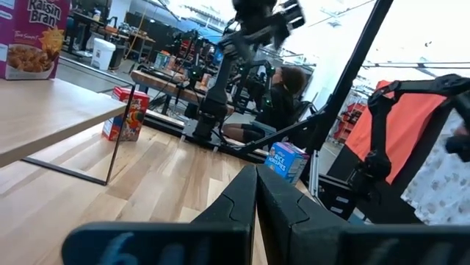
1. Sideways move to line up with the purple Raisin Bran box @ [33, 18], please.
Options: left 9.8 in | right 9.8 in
left 9.8 in
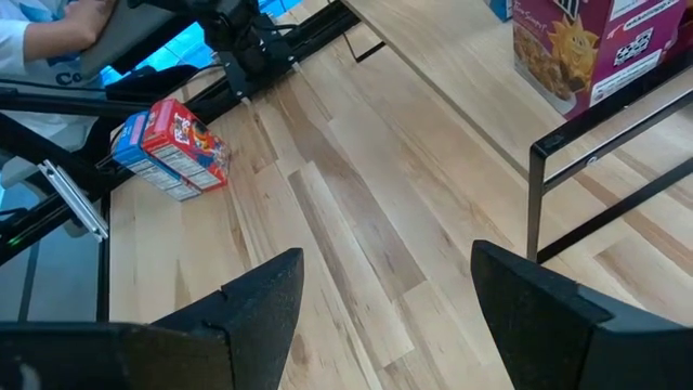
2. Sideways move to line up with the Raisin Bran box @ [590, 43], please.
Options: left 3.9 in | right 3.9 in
right 3.9 in
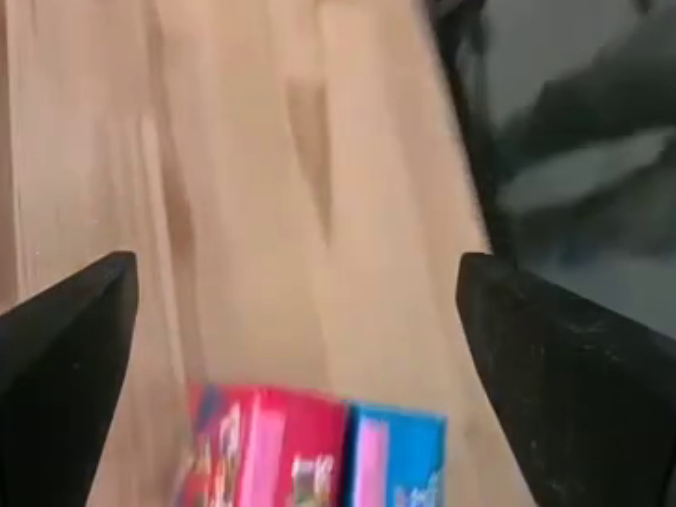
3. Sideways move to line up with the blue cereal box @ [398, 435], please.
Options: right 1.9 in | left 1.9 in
right 1.9 in
